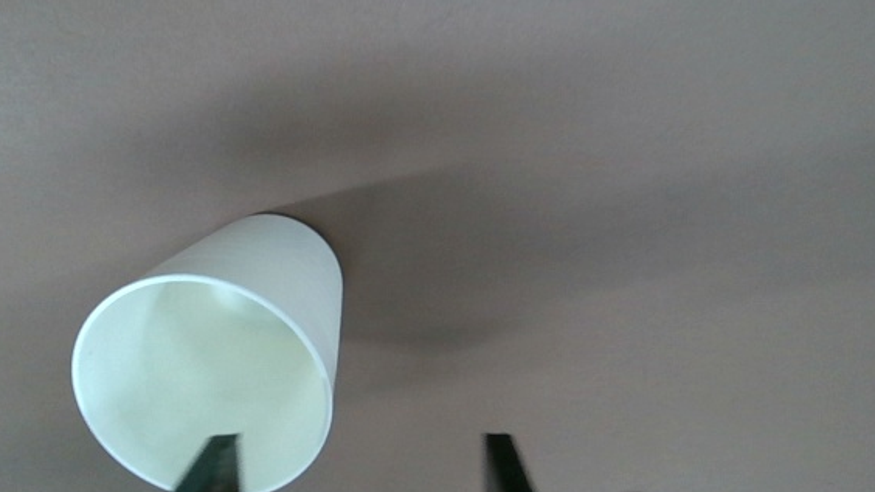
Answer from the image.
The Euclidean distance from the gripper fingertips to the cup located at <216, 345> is 97 mm.
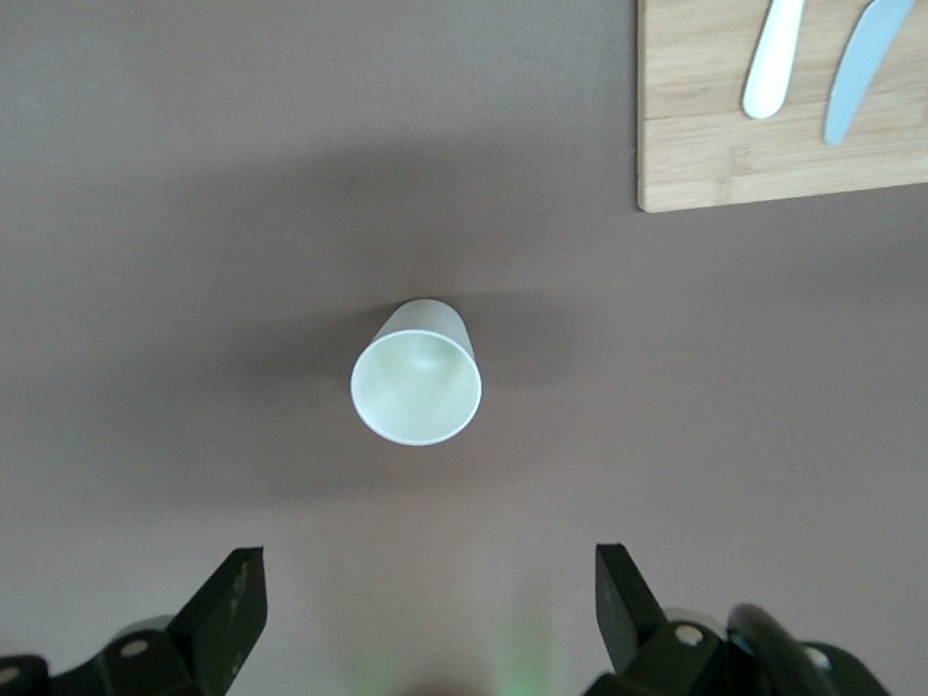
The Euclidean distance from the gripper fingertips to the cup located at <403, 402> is 211 mm.
